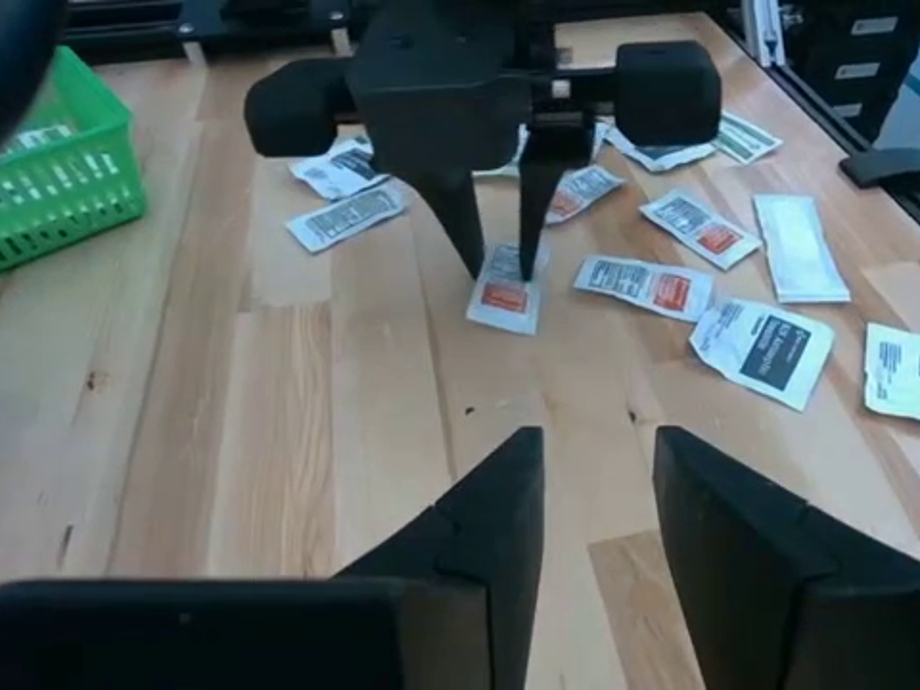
As seen by the hand camera, should the hand move up or down to line up on the green bin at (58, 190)? up
how far sideways is the green bin from the tool tip
Answer in inches. A rough figure will do. Leave out the unit. Use signs: + is right. -10
remaining fingertip advance to the green bin? Answer in inches. A rough figure will do. Leave out the unit. 8
